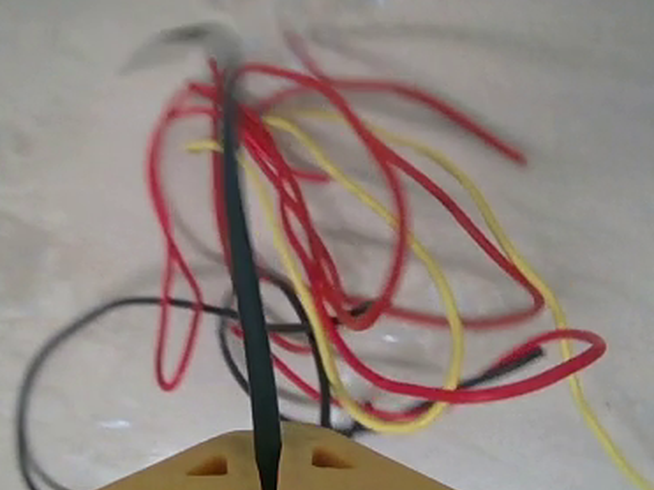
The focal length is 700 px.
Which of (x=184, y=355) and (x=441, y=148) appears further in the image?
(x=184, y=355)

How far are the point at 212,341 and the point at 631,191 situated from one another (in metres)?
0.165

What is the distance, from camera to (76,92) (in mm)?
308

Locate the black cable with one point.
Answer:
(244, 251)

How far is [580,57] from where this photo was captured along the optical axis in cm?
24.6

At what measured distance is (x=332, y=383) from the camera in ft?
0.862

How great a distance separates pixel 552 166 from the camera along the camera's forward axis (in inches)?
9.75

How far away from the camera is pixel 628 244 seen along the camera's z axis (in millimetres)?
240

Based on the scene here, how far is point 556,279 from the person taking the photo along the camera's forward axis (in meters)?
0.246

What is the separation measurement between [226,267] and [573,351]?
133 mm

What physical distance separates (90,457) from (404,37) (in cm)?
21.8

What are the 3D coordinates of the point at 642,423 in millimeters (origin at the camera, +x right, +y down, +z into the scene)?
(102, 58, 236)

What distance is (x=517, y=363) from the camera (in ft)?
0.815

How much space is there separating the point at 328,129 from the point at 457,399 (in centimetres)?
11.1

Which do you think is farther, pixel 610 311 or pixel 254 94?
pixel 254 94

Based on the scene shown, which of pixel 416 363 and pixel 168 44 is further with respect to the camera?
pixel 168 44

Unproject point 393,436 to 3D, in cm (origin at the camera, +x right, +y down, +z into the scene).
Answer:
(2.4, 6.9, 25.9)

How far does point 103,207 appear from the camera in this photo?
0.301 m
